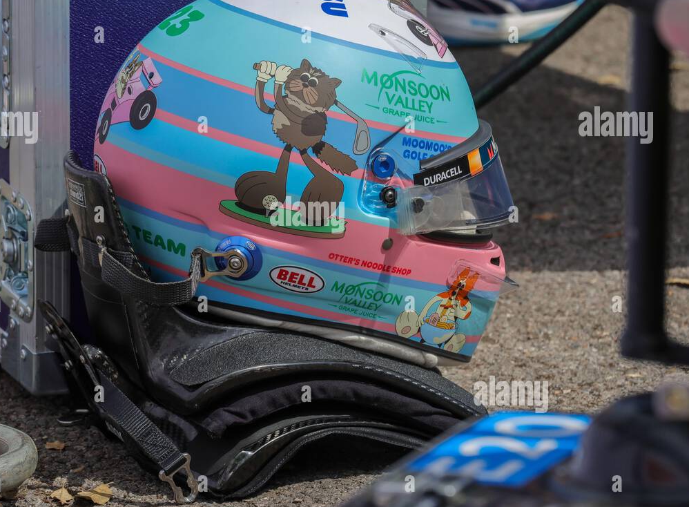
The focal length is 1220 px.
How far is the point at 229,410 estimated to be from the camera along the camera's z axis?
2386 mm

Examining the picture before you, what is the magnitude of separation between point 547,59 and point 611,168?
1.76 meters

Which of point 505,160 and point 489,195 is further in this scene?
point 505,160

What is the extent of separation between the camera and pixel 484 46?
248 inches

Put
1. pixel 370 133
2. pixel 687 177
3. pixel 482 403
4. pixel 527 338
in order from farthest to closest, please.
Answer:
pixel 687 177 > pixel 527 338 > pixel 482 403 > pixel 370 133

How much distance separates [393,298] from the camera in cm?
253

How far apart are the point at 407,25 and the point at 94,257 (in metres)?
0.82

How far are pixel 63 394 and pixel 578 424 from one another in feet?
5.95

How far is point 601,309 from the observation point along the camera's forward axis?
369 centimetres

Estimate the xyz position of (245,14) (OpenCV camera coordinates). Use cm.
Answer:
(-20, -49, 250)

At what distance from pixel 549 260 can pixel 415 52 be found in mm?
1712

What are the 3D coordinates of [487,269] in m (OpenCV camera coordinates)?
(0.30, 0.03, 2.62)

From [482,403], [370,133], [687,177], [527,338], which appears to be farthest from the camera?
[687,177]

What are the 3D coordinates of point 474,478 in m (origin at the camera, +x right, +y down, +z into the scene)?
(0.13, 0.22, 1.20)

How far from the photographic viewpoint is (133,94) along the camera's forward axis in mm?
2488

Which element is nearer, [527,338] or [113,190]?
[113,190]

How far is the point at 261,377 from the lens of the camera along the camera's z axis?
2.40 m

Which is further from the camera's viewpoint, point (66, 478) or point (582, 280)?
point (582, 280)

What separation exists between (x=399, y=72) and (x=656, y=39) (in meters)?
1.50

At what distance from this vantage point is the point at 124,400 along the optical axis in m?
2.46

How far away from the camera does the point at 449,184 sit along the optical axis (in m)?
2.50

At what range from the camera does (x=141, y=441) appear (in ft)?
7.86

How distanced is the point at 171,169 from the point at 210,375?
1.37ft
